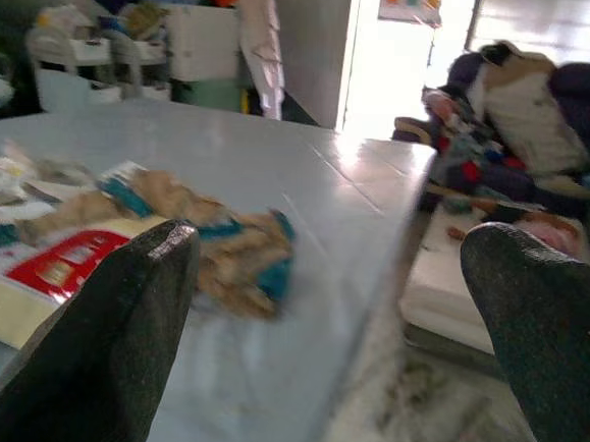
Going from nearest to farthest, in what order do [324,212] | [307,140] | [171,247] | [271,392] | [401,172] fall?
[171,247] → [271,392] → [324,212] → [401,172] → [307,140]

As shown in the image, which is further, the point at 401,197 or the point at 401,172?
the point at 401,172

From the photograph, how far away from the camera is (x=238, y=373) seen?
0.267 metres

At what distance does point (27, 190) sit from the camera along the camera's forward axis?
1.516ft

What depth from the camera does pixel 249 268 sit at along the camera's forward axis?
328mm

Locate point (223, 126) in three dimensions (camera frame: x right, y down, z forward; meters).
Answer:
(-0.153, -0.201, 0.886)

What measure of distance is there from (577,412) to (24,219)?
17.51 inches

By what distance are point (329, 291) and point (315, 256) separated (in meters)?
0.060

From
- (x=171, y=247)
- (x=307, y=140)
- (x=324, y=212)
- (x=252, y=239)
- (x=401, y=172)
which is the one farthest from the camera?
(x=307, y=140)

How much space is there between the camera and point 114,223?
1.186 feet

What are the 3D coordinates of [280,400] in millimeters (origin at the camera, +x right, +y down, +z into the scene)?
(-9, 108, 250)

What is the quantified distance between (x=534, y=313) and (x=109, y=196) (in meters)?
0.399

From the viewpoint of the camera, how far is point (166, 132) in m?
0.827

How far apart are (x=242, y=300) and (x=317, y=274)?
0.276 feet

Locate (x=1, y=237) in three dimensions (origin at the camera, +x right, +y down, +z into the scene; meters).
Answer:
(-0.247, 0.014, 0.349)

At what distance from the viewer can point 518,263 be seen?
3.15 inches

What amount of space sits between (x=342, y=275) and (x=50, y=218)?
10.81 inches

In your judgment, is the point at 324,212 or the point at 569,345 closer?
the point at 569,345

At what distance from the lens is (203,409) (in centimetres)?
24.0

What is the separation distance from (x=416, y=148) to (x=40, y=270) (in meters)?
0.701

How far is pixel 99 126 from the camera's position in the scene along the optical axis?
0.841 metres

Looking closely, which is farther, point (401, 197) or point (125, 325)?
point (401, 197)

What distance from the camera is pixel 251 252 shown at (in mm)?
346
